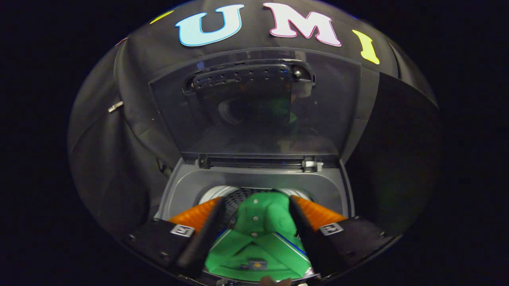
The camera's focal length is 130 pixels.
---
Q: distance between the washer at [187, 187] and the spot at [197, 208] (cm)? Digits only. 17
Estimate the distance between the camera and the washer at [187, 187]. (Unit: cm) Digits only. 25
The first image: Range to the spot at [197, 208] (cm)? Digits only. 11
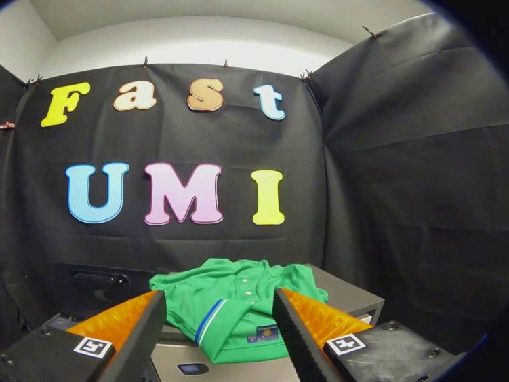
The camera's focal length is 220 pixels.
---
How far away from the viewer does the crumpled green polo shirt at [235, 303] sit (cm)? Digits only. 29
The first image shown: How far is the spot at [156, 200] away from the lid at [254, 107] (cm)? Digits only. 123
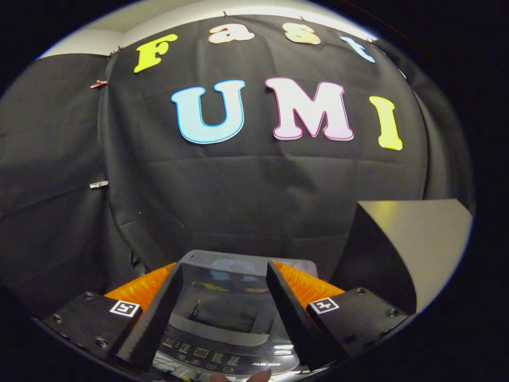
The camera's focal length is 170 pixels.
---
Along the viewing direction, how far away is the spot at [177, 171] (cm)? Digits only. 60
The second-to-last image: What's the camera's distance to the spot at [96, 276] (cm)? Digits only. 46
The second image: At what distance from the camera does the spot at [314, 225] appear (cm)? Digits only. 114
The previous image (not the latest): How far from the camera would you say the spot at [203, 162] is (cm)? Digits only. 104
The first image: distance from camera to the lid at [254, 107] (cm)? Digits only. 19
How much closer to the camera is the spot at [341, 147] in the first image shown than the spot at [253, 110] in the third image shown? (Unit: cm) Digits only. 32
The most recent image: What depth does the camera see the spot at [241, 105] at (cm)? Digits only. 53
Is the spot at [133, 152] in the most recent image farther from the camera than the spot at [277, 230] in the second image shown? No
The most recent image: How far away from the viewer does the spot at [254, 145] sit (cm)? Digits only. 57
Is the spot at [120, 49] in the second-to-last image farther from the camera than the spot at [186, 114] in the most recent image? Yes
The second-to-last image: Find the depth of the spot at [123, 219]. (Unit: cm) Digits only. 86
